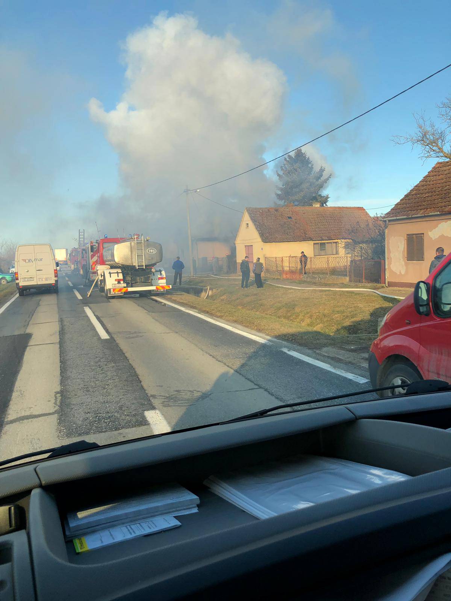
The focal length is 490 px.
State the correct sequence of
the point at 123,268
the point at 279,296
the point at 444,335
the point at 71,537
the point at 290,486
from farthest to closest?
the point at 123,268 → the point at 279,296 → the point at 444,335 → the point at 290,486 → the point at 71,537

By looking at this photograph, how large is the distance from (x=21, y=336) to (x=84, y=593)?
1146 centimetres

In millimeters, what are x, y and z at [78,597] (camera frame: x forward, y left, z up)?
(1042, 314, -634)

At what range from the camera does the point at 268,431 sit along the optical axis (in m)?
1.98

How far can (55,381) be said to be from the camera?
23.7 feet

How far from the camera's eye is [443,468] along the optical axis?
1.65 m

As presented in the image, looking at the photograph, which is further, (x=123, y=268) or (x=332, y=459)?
(x=123, y=268)

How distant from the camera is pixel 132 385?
6859mm

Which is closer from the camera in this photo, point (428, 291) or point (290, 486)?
point (290, 486)

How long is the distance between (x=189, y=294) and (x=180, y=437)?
21429 mm

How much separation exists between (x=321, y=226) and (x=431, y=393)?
42.0 m

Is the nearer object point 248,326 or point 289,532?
point 289,532

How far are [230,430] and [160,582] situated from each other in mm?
917

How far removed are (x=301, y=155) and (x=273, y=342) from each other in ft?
229

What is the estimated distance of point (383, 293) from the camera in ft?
58.2

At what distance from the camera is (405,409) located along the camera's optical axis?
229 centimetres

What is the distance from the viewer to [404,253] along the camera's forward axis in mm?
20984

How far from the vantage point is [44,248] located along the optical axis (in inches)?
1018

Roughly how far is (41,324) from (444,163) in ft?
59.6

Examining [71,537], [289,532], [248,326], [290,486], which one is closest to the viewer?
[289,532]

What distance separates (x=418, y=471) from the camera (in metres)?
1.83

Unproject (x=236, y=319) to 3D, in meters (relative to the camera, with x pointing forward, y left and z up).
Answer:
(13.33, -0.30, -0.52)

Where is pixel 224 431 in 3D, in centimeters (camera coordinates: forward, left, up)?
(196, 0, -52)
